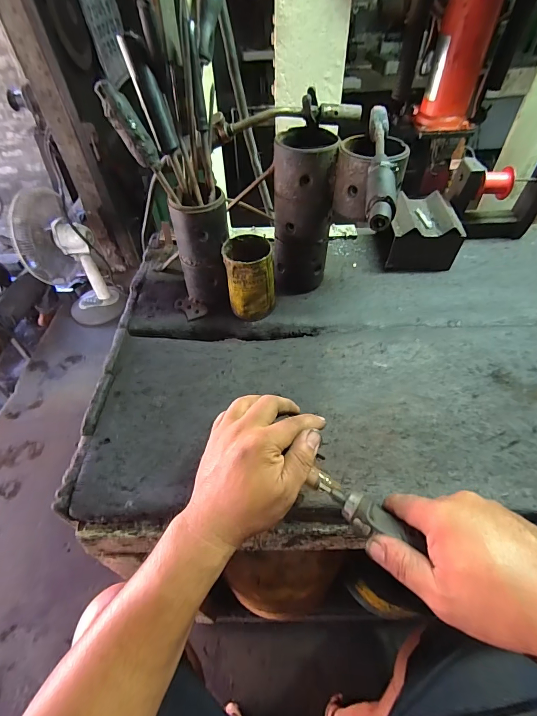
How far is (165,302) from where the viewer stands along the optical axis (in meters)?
0.612

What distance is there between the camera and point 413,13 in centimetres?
70.1

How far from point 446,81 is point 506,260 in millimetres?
416

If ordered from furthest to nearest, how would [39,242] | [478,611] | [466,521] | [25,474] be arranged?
[39,242] > [25,474] > [466,521] > [478,611]

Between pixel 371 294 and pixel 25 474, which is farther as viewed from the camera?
pixel 25 474

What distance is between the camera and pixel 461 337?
54.5cm

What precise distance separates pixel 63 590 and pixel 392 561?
123.0 cm

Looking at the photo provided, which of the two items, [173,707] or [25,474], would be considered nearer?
[173,707]

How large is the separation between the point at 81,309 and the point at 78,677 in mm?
1917

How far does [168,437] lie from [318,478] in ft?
0.703

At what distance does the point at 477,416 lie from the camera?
46.6 centimetres

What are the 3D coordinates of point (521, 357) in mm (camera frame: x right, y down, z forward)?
(378, 0, 523)

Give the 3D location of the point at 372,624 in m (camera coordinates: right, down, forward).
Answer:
(0.296, 0.759, 0.997)

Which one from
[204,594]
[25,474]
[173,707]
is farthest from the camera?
[25,474]

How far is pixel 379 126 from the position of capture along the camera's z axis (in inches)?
17.53

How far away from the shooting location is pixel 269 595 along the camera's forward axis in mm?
652

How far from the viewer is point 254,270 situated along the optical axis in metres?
0.513

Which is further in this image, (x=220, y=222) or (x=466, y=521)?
(x=220, y=222)

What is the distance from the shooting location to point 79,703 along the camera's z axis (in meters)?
0.254

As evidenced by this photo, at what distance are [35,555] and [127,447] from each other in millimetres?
966

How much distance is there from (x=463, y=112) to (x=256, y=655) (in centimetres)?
142.2

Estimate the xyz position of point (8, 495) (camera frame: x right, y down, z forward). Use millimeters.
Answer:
(-926, 489, 1250)

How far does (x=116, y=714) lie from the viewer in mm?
253
